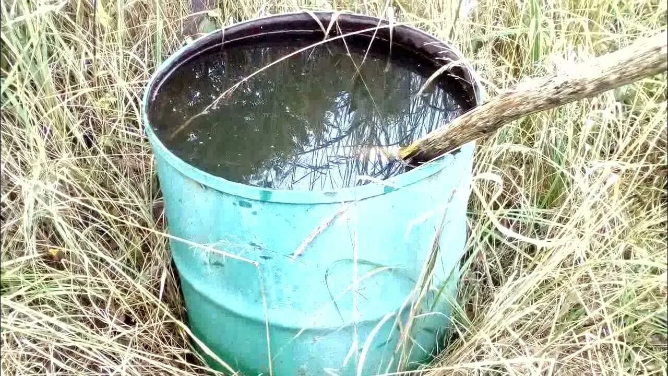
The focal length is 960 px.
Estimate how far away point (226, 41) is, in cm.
214.3
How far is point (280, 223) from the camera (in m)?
1.721
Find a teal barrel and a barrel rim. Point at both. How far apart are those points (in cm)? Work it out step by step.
Teal barrel: pixel (319, 245), depth ≈ 175.1 cm
Barrel rim: pixel (286, 192), depth ≈ 167.2 cm
Gap across the image ≈ 11.1 cm
Depth gap = 175.1 - 167.2 = 7.9 cm
Distance = √(gap across the image² + depth gap²) = √(11.1² + 7.9²) = 13.6 cm
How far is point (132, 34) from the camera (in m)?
2.417
